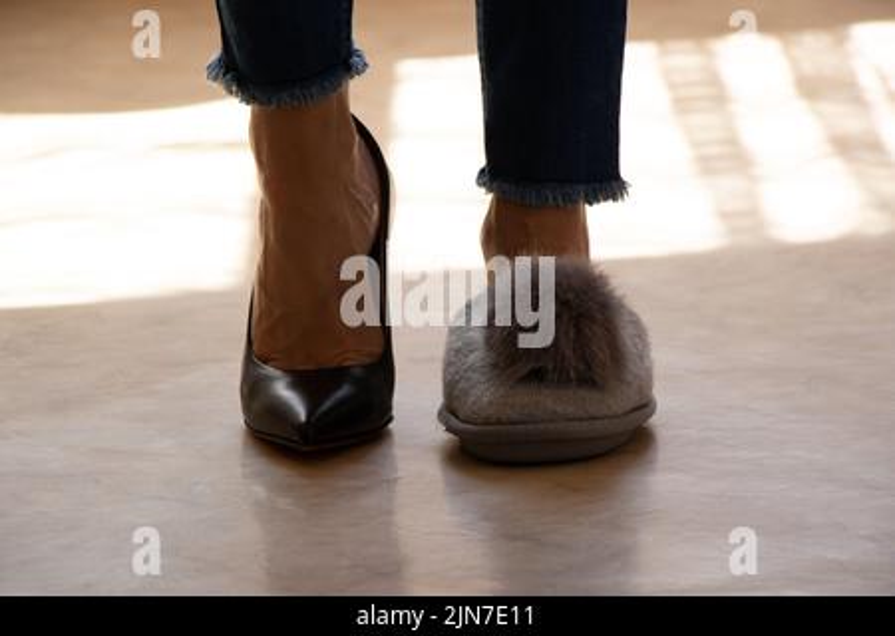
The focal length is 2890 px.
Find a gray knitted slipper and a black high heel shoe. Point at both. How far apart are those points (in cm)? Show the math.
Gray knitted slipper: at (549, 378), depth: about 146.0 cm
Black high heel shoe: at (325, 388), depth: about 149.0 cm
Gap across the image: about 11.5 cm
Depth gap = 149.0 - 146.0 = 3.0 cm
Total distance = sqrt(gap across the image^2 + depth gap^2) = sqrt(11.5^2 + 3.0^2) = 11.9 cm
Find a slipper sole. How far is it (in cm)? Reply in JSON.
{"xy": [545, 436], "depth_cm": 145.6}
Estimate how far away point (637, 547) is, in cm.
137.3
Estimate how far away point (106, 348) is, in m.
1.660
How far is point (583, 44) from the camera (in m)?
1.445
